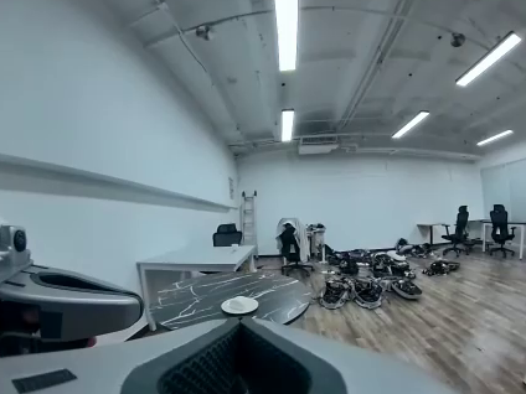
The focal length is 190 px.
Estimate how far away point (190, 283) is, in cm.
106.6
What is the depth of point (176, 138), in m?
2.188
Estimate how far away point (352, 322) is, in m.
1.580
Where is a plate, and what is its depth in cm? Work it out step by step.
Location: (241, 306)
Edges: (221, 306), (257, 306)
Apparent size = 257 - 221 = 36 px
Physical size ≈ 14.9 cm
Depth = focal length × physical size / apparent size = 190 × 14.9 / 36 = 78.6 cm
